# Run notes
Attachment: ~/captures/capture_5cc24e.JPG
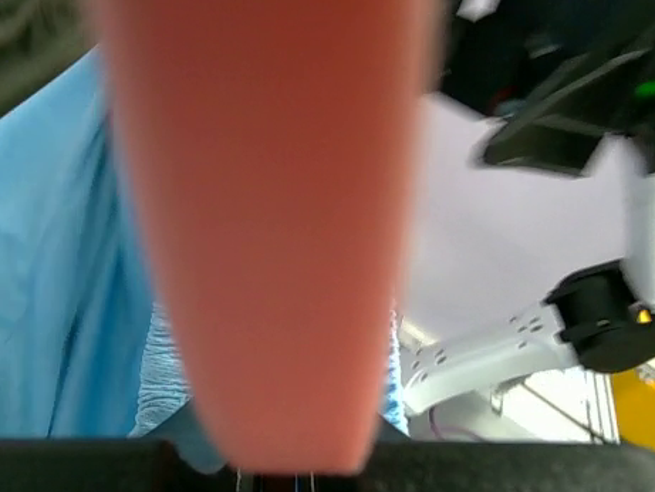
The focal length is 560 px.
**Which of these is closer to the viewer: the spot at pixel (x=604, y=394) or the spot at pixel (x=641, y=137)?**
the spot at pixel (x=641, y=137)

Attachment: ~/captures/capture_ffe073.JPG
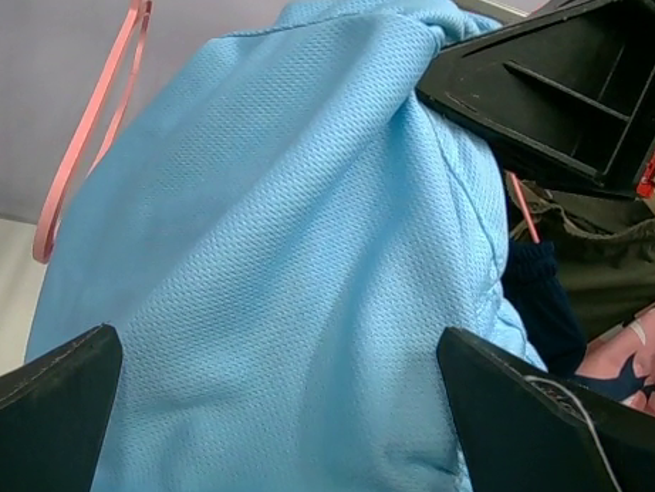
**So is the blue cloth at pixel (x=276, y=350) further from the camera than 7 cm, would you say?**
yes

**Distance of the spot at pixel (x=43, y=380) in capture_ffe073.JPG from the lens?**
~10 cm

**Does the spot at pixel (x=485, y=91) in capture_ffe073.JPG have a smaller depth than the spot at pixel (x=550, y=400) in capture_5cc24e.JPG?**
yes

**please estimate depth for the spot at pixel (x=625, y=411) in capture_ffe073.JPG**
~9 cm

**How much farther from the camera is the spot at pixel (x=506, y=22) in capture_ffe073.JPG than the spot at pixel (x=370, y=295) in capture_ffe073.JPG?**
~32 cm

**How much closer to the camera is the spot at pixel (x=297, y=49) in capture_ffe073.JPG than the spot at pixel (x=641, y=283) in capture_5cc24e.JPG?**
34 cm

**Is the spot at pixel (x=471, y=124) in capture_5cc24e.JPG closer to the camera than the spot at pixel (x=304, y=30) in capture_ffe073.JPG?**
no

